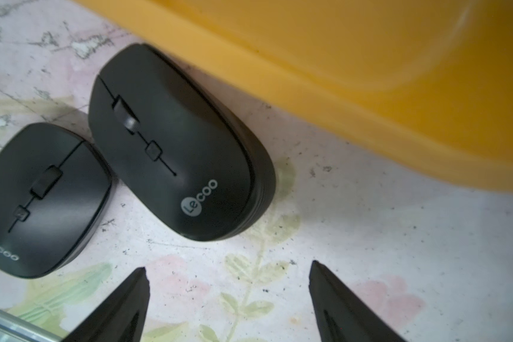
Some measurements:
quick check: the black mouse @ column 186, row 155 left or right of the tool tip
Left
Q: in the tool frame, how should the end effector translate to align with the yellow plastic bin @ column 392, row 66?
0.070 m right / 0.085 m up
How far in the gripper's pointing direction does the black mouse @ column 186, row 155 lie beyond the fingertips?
0.016 m
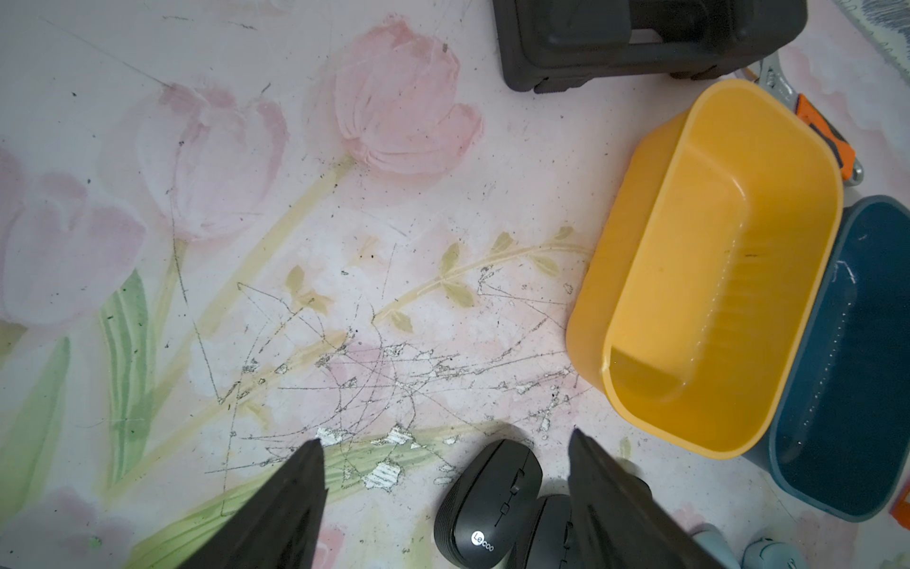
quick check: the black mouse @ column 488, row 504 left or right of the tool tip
Right
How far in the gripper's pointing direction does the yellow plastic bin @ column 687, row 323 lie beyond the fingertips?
0.186 m
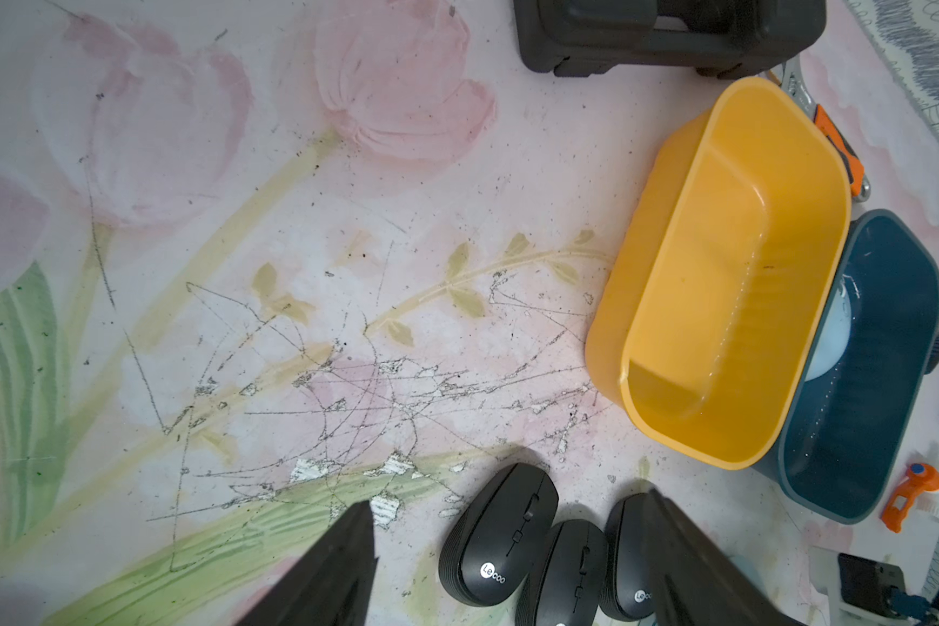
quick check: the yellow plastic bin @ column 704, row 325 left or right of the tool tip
Right
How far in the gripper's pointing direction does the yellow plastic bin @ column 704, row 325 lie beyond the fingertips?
0.225 m
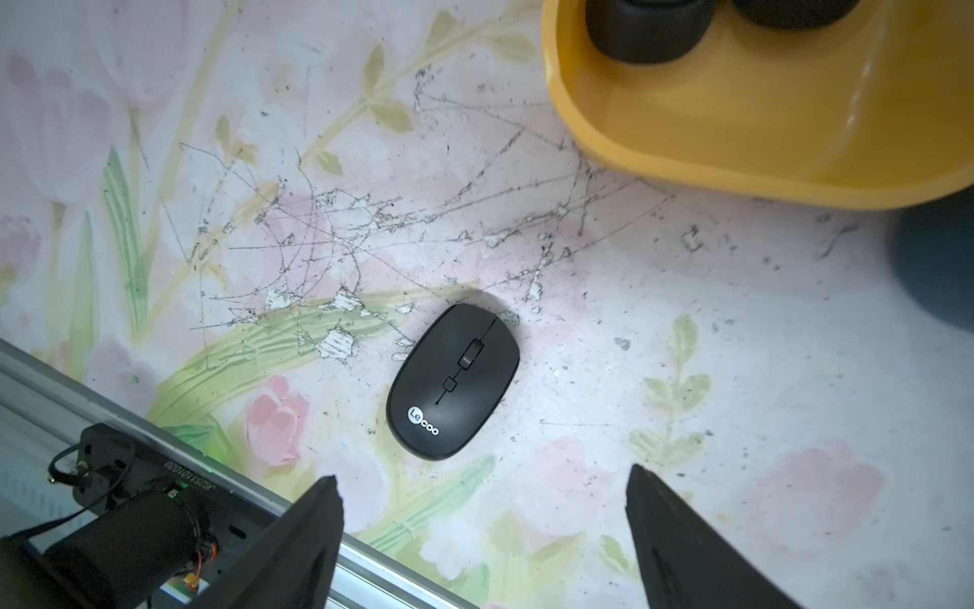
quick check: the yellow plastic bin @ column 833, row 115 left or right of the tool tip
Right
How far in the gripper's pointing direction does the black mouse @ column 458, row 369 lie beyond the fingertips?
0.095 m
